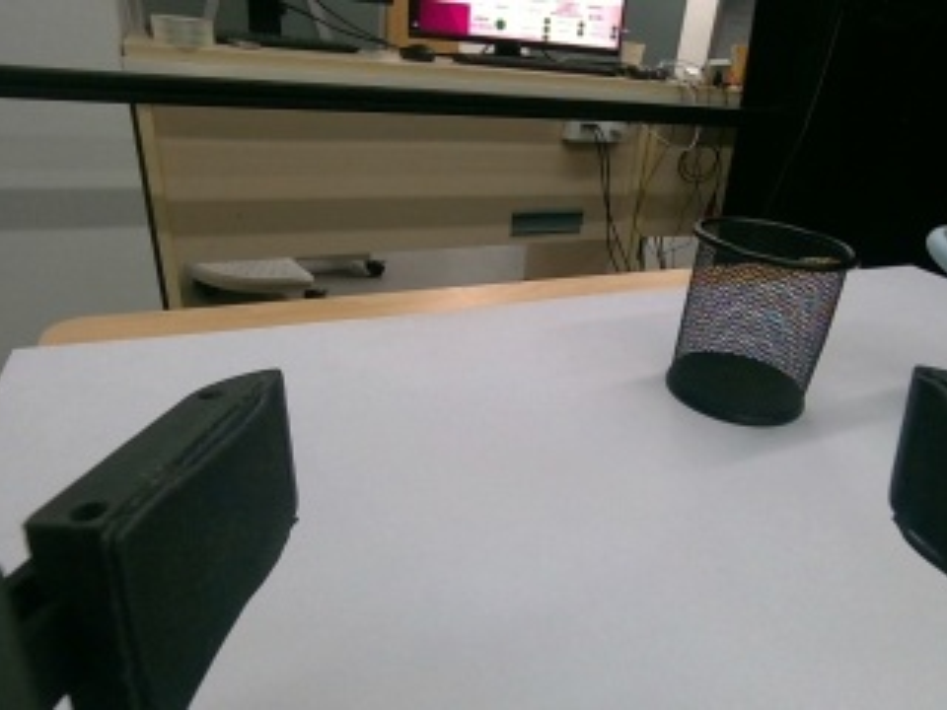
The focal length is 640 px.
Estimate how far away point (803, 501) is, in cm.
30.4
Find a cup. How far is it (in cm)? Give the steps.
Location: (770, 267)
Edge pixels: (686, 308), (822, 336)
Size in the image = √((822 − 686)² + (336 − 308)²) = 139 px
Real size ≈ 7.4 cm
Distance = focal length × real size ÷ size in the image = 640 × 7.4 ÷ 139 = 34.1 cm
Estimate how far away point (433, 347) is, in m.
0.42
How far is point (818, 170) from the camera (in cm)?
149.9
